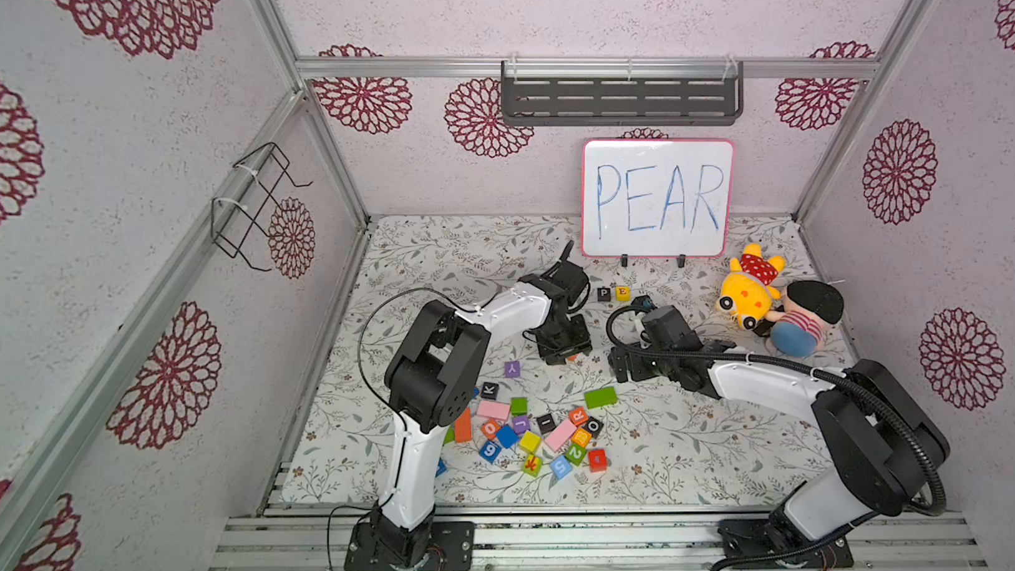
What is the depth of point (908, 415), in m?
0.474
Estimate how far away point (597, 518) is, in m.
0.786
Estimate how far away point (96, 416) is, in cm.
52.9
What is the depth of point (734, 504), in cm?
80.1
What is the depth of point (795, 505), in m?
0.631
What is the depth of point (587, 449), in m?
0.855
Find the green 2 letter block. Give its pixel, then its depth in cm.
(575, 453), 83.9 cm
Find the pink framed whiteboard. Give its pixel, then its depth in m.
(642, 198), 1.086 m
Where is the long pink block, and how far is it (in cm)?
(563, 432), 87.0 cm
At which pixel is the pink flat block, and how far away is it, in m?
(497, 409), 0.894 m
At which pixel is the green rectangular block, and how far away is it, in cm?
(602, 397), 92.2 cm
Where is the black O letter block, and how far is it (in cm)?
(593, 425), 87.2 cm
